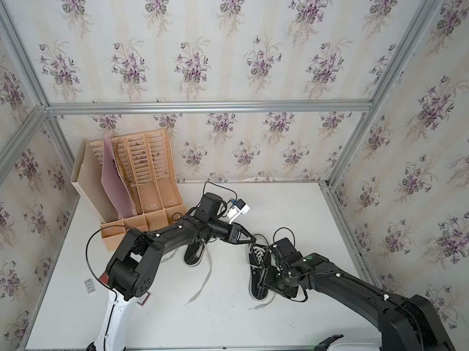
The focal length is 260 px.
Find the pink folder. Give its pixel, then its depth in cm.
(116, 188), 96.2 cm
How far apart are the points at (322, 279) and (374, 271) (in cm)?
59.4
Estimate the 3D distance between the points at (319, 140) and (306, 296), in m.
0.710
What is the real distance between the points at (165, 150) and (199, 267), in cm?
50.5
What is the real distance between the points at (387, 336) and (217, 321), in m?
0.501
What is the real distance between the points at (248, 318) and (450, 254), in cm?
58.9
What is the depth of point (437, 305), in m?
0.748
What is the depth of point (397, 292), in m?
0.894
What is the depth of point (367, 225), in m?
1.052
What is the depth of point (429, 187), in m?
0.777
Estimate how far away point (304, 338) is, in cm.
81.3
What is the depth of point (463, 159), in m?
0.681
